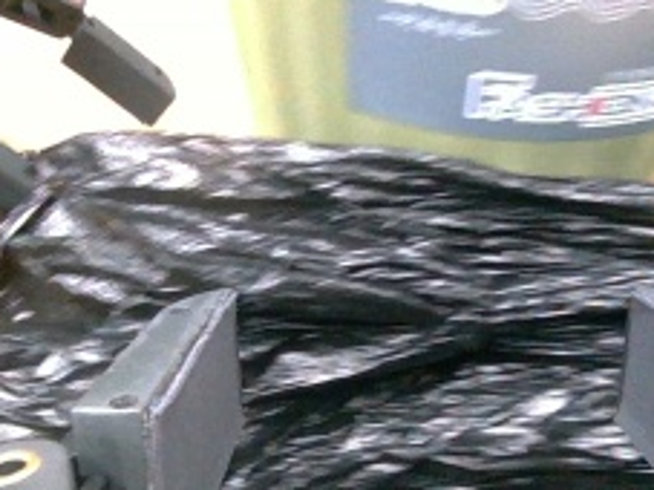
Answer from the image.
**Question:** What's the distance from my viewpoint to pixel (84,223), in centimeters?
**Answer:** Around 19.9 cm

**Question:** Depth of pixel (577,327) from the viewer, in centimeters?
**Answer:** Around 18.4 cm

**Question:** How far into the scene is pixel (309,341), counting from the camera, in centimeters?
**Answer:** Around 18.3 cm

